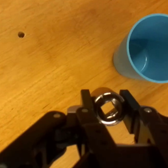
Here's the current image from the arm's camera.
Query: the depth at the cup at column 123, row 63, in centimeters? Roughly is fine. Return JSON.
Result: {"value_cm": 23}
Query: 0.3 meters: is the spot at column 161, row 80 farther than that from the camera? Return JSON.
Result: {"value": false}
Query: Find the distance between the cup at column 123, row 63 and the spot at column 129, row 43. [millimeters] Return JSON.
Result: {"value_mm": 72}
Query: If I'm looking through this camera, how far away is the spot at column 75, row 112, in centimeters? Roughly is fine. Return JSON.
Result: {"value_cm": 13}
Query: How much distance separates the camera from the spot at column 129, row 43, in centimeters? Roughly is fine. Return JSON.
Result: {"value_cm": 29}
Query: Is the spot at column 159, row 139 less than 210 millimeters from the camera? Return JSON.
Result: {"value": true}
